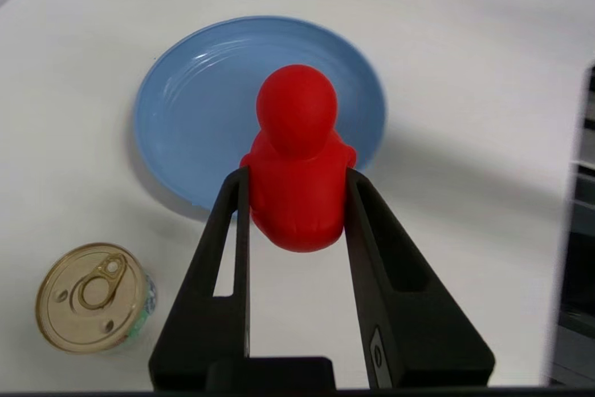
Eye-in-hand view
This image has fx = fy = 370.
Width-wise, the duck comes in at 1.3 inches.
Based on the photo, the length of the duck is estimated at 2.1 inches.
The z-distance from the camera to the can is 8.7 inches.
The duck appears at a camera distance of 4.3 inches.
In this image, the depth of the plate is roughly 12.7 inches.
